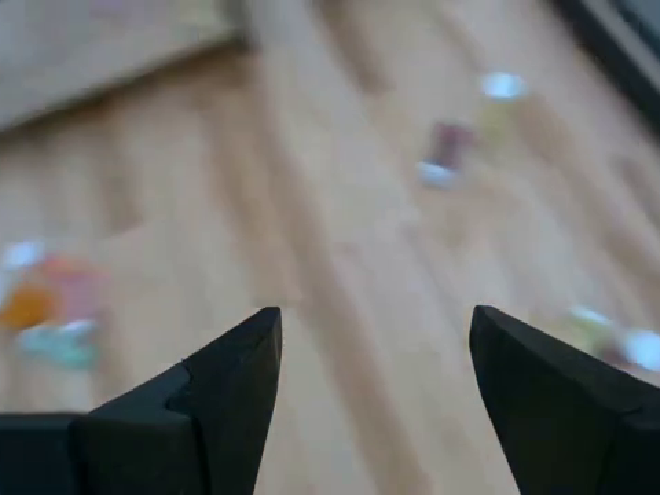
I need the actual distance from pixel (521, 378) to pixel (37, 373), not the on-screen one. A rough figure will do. 489 mm
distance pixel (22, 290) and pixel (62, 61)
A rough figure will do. 267 mm
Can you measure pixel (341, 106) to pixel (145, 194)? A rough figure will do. 232 mm
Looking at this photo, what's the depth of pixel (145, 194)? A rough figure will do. 479 mm
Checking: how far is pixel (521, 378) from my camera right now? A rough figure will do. 79 mm
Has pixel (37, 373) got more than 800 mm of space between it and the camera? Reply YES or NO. NO
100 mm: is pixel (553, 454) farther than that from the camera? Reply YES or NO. NO
